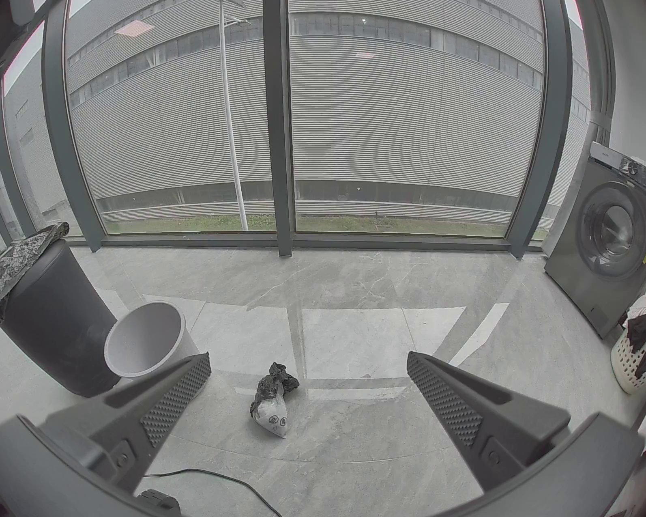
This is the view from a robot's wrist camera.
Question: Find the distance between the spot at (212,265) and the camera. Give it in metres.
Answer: approx. 0.982 m

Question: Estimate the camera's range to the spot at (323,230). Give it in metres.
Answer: approx. 1.161 m

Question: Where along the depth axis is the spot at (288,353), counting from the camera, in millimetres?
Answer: approx. 634 mm

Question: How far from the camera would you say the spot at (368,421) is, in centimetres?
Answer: approx. 47.0 cm

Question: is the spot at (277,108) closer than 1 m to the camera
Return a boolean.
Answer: true

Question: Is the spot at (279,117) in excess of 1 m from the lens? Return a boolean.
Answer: false

